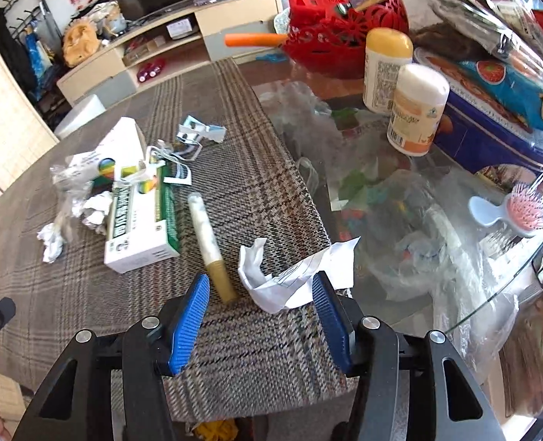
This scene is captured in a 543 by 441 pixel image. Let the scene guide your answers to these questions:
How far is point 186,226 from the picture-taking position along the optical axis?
7.72 inches

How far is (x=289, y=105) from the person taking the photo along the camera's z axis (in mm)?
402

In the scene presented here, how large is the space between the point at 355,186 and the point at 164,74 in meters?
1.464

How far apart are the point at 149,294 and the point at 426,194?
0.274 meters

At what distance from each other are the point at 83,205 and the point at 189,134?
5.16 inches

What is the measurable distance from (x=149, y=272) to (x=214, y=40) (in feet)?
4.578

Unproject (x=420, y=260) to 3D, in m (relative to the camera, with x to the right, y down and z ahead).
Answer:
(0.166, 0.044, 0.224)

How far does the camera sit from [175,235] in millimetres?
185

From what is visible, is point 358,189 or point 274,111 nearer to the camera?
point 358,189

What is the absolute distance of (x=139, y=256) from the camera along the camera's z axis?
16.7cm

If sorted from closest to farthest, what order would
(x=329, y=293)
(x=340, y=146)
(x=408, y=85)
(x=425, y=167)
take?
1. (x=329, y=293)
2. (x=408, y=85)
3. (x=425, y=167)
4. (x=340, y=146)

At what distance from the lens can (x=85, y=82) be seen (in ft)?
3.127

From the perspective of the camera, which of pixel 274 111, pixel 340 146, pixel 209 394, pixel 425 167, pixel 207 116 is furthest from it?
pixel 274 111

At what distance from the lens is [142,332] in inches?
2.50

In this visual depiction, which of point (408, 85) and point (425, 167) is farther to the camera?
point (425, 167)

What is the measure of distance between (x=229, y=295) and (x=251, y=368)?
0.053 meters

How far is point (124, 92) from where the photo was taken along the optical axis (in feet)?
3.719

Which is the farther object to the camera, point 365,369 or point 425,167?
point 425,167

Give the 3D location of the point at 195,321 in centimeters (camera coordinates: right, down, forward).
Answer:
(-3.0, 4.1, 8.6)

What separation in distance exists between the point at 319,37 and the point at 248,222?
230 millimetres

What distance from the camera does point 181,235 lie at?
0.632 ft

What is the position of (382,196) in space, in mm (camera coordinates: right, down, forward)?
(130, -28, 256)

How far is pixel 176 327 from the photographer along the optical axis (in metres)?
0.070
